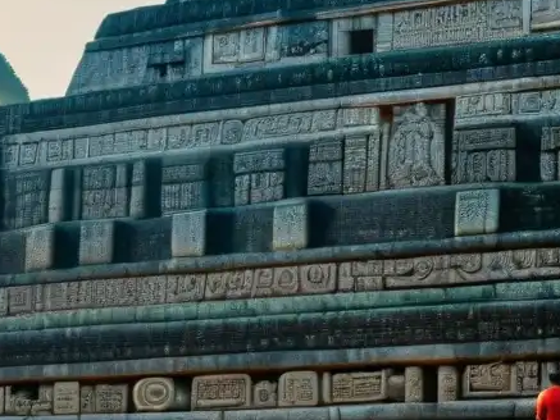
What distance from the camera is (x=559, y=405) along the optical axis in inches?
318

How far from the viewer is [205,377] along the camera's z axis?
9.99 meters

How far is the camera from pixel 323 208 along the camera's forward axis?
10.7 metres

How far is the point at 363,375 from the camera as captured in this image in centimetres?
936

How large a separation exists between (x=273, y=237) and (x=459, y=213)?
5.41ft

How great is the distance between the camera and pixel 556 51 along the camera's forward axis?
10.7 meters

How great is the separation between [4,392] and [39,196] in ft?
7.74

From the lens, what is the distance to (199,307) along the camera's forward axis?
34.2ft

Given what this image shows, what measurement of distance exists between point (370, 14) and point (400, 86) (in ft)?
9.30

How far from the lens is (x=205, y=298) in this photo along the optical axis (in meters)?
10.6

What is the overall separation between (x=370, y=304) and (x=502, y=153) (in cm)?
172

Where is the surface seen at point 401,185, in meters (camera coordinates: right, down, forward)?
(1.00, -0.21, 10.70)

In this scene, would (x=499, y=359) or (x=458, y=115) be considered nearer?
(x=499, y=359)

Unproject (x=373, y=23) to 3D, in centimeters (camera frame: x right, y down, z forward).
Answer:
(99, -196, 1380)

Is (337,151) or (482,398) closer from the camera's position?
(482,398)

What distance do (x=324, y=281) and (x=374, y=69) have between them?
224 cm

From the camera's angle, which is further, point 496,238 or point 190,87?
point 190,87

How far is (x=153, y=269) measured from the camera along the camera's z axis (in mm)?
10886

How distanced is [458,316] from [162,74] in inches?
270

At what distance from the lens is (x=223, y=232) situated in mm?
11057

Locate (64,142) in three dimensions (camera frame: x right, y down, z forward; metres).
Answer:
(-2.04, -0.63, 12.74)
